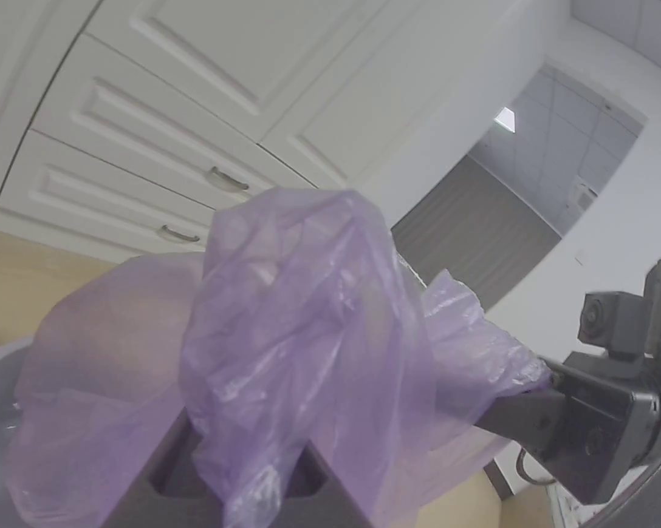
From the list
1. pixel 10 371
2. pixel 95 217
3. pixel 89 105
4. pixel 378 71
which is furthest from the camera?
pixel 378 71

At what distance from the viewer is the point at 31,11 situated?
199mm

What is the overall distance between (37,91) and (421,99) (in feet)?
2.887

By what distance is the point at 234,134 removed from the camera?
0.559 m

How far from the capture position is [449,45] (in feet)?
2.304

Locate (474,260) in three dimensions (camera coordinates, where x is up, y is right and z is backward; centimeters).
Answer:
(2.1, 275.8, -605.3)

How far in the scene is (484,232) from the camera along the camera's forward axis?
6.001 m

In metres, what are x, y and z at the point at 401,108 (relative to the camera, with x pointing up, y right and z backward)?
(0.397, 0.205, -0.784)

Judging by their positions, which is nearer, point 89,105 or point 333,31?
point 89,105

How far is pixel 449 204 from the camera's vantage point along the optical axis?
625.7cm

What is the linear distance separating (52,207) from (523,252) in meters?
6.788

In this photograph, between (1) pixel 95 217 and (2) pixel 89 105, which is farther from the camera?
(1) pixel 95 217

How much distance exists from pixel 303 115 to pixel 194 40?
11.40 inches

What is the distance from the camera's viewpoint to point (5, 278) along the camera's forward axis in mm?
376

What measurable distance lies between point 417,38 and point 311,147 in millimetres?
365

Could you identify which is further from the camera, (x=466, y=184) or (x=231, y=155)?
(x=466, y=184)

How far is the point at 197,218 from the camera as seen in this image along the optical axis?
26.46 inches

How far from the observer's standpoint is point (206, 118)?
0.495 meters

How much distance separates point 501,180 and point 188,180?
6568 millimetres

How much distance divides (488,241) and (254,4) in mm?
6395

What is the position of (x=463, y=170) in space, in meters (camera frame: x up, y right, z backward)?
(1.686, 2.614, -5.931)

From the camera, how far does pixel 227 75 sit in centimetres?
45.8

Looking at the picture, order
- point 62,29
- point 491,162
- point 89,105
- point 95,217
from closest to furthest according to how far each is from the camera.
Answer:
point 62,29 < point 89,105 < point 95,217 < point 491,162
